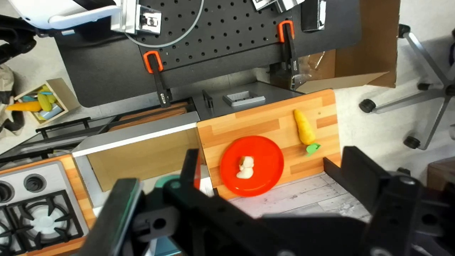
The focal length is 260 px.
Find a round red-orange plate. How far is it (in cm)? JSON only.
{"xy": [266, 153], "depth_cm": 73.8}
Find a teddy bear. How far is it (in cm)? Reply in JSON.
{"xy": [245, 166], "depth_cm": 72.4}
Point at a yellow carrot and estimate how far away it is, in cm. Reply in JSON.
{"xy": [304, 127], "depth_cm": 70.4}
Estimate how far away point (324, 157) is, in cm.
76.2
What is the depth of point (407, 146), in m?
1.476
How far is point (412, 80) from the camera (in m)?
1.370
